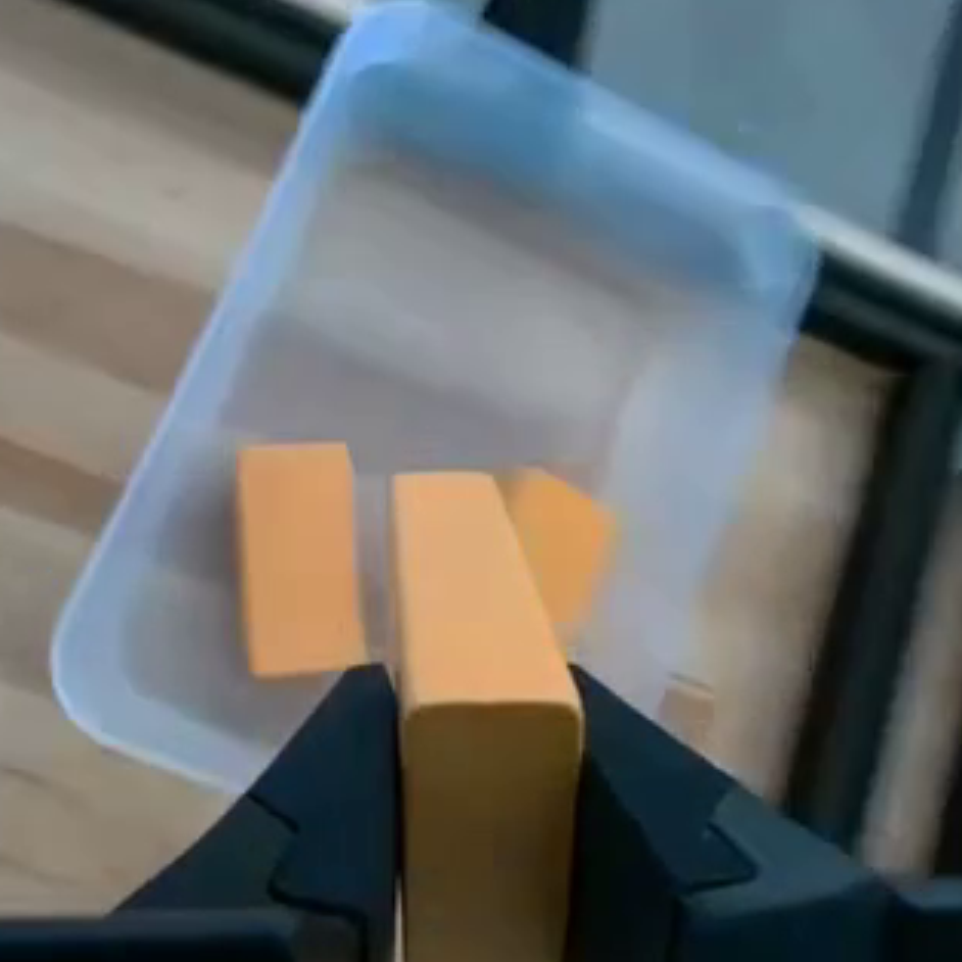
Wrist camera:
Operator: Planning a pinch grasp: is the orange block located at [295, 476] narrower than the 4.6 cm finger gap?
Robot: Yes.
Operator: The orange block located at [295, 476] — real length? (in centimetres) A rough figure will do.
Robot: 6 cm.
